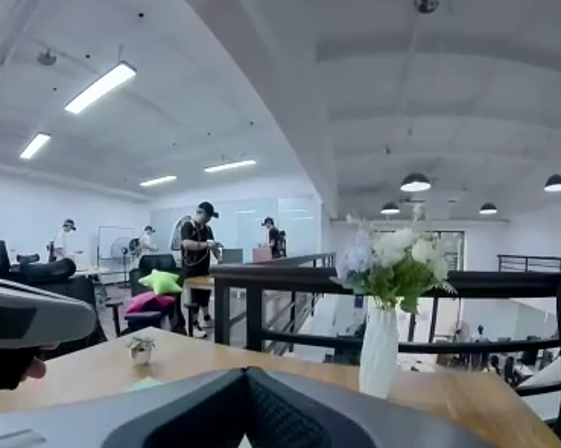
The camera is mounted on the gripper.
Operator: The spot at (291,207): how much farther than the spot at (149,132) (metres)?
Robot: Around 1.18 metres deeper.
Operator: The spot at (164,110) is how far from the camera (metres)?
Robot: About 3.72 metres.
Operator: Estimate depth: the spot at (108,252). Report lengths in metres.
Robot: 4.89 metres or so.
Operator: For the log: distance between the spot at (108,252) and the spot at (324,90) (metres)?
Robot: Just about 6.00 metres.
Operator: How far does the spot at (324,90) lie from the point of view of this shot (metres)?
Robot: The spot at (324,90) sits about 3.50 metres away.
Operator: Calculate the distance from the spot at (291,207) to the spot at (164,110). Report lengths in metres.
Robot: Roughly 3.40 metres.
